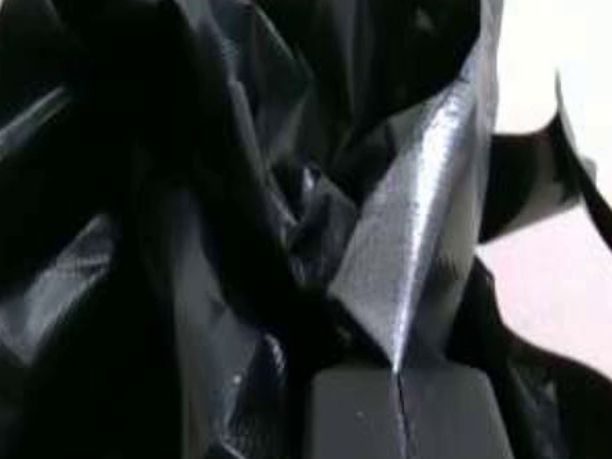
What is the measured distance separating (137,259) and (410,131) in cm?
7.1

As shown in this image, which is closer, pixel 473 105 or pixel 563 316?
pixel 473 105

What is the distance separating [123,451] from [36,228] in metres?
0.045

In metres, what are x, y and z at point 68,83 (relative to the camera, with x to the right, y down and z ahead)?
(-0.056, -0.025, 0.167)

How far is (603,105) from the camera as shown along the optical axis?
0.458m

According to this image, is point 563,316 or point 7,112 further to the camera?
point 563,316

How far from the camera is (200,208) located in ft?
0.536

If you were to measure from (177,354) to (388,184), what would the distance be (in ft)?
0.184

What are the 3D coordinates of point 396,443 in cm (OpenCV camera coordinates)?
(1.6, 2.9, 11.9)

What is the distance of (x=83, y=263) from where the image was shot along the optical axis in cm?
16.8

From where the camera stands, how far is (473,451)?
4.62 inches

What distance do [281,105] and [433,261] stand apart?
1.99 inches

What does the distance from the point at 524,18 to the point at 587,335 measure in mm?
158

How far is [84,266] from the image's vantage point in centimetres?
16.8

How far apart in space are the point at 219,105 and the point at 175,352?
0.044 metres

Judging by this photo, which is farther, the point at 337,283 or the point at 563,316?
the point at 563,316

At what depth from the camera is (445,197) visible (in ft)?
0.521

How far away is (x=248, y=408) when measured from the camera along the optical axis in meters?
0.143

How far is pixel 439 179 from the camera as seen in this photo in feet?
0.520

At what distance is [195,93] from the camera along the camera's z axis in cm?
16.4

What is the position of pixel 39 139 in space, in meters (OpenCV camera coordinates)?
(-0.062, -0.015, 0.163)
